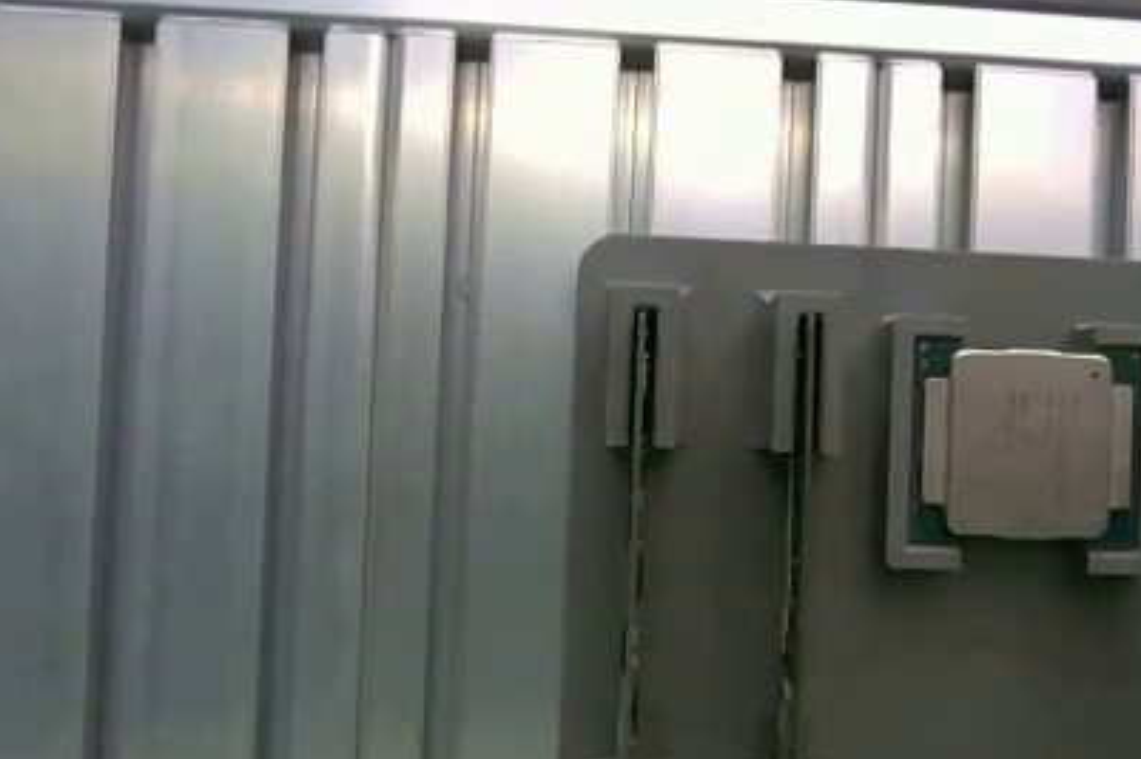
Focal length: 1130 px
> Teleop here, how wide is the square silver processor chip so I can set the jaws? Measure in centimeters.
Side to side, the width of the square silver processor chip is about 3.9 cm.
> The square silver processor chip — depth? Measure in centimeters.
In camera coordinates, the square silver processor chip has a depth of 25.6 cm.
